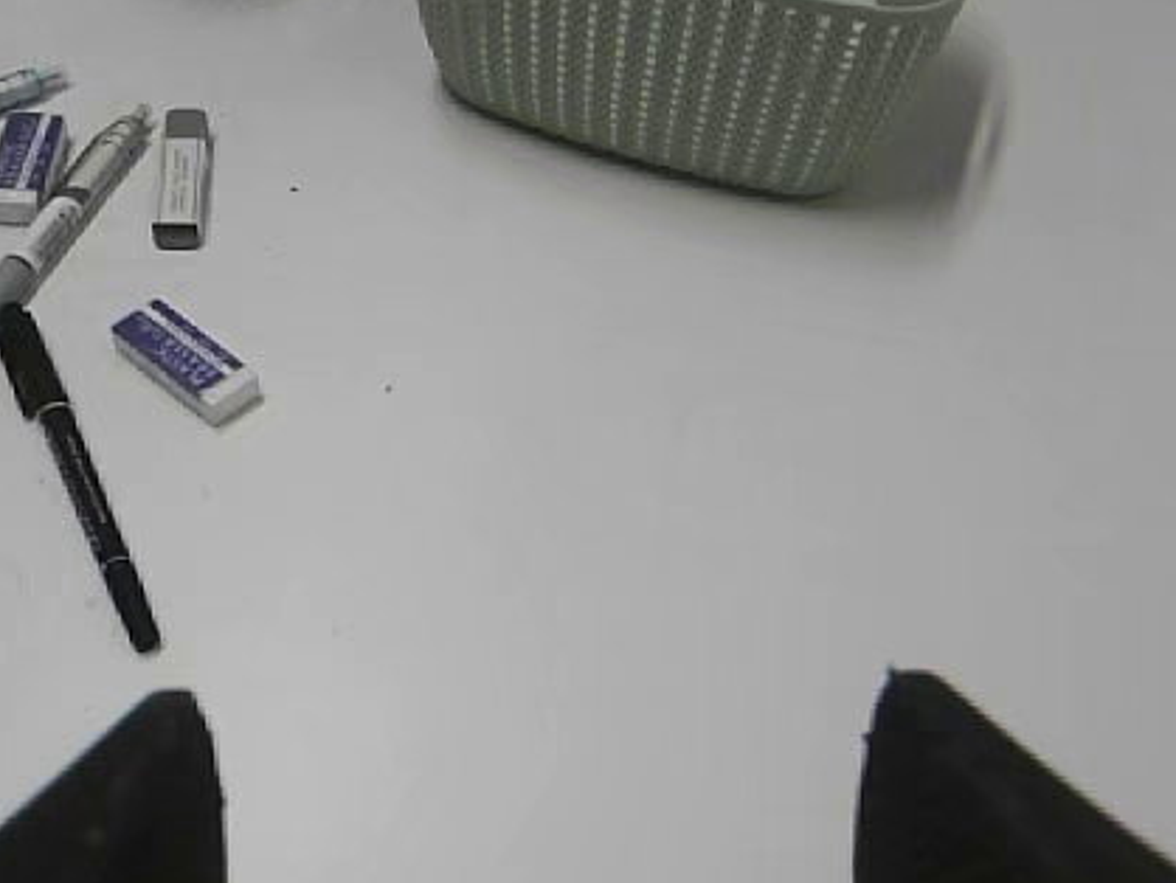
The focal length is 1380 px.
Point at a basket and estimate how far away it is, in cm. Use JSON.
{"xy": [682, 4], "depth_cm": 45.2}
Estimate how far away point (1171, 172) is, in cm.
53.9
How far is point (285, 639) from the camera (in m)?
0.381
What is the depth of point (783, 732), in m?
0.374
